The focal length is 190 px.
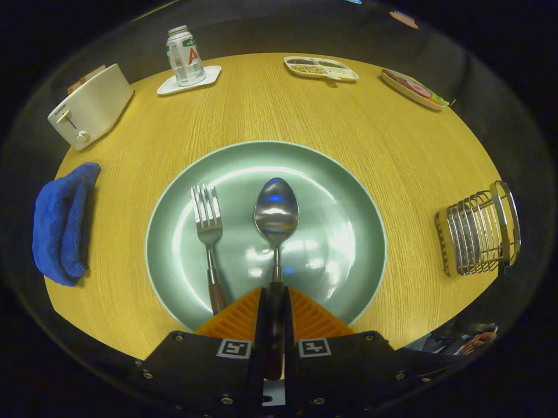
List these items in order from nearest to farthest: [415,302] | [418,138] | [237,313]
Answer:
[237,313]
[415,302]
[418,138]

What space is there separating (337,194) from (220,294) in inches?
5.92

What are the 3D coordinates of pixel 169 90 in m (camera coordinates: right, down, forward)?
(-0.222, -0.279, 0.252)

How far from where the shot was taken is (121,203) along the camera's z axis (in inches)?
6.83

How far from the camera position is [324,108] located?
0.844 feet

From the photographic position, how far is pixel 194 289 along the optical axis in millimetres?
141

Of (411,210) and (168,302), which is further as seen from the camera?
(411,210)

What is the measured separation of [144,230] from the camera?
164 mm

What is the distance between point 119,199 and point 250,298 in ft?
0.702

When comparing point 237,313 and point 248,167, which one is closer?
point 237,313

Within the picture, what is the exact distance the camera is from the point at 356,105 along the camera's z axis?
26.8cm

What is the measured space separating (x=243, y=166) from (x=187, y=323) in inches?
6.90

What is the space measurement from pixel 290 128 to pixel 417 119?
30.0 centimetres

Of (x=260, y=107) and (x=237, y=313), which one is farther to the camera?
(x=260, y=107)

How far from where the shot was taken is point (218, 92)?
0.863 feet

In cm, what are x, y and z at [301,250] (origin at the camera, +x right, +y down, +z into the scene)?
(2.1, 4.2, 16.3)

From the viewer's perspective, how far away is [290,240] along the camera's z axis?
0.167 metres

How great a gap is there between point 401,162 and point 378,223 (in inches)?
5.44

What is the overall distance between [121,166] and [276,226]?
249mm

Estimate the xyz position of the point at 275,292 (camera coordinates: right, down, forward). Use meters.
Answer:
(-0.003, 0.074, 0.132)

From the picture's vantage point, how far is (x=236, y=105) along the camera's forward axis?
24.5 cm

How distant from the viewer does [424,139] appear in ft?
0.795

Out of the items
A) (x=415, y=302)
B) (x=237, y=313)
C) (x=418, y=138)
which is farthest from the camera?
(x=418, y=138)
